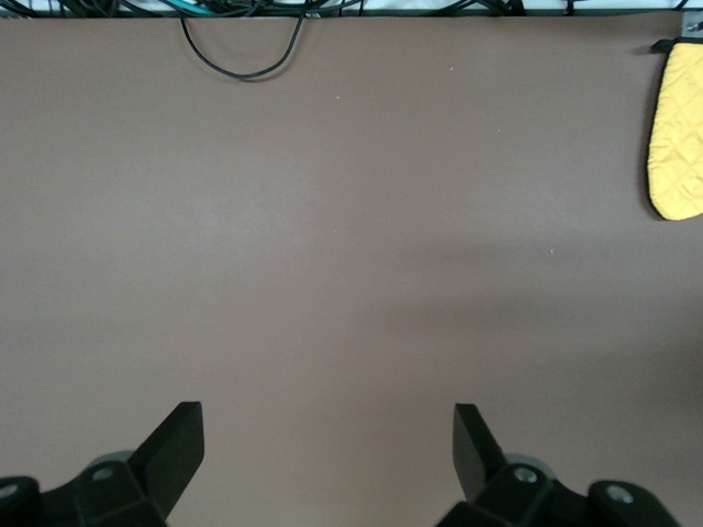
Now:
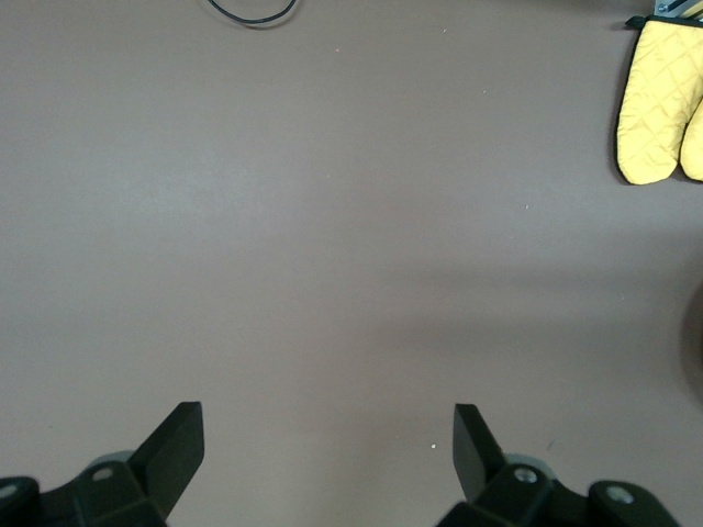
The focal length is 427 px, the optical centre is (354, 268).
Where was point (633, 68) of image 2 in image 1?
[662, 95]
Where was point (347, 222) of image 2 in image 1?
[358, 278]
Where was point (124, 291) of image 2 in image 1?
[129, 362]
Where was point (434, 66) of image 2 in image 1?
[442, 107]
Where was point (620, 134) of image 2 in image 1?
[651, 167]
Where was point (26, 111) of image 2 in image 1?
[22, 183]
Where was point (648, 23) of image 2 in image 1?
[677, 46]
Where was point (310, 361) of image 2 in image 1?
[326, 426]
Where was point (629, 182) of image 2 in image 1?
[665, 218]
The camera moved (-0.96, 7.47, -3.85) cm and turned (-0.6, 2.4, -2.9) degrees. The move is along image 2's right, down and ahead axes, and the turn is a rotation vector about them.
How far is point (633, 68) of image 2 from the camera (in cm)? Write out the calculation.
In image 1: (662, 95)
Lens distortion: small
With the camera's turn undone = (662, 95) rotated by (0.6, -2.4, 2.9) degrees = (645, 110)
Parallax in y = 110 − 68 = 42 px
Pixels from centre = 110 − 268 = -158 px
Depth = (focal length × move down − pixels from centre × move ahead) ÷ parallax = (427 × 7.47 − (-158) × (-3.85)) ÷ 42 = (3189.69 − 608.3) ÷ 42 = 2581.39 ÷ 42 = 61.5 cm
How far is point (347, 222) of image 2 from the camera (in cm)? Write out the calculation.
In image 1: (358, 278)
Lens distortion: small
With the camera's turn undone = (358, 278) rotated by (0.6, -2.4, 2.9) degrees = (340, 273)
Parallax in y = 273 − 222 = 51 px
Pixels from centre = 273 − 268 = 5 px
Depth = (focal length × move down − pixels from centre × move ahead) ÷ parallax = (427 × 7.47 − 5 × (-3.85)) ÷ 51 = (3189.69 − (-19.25)) ÷ 51 = 3208.94 ÷ 51 = 62.9 cm
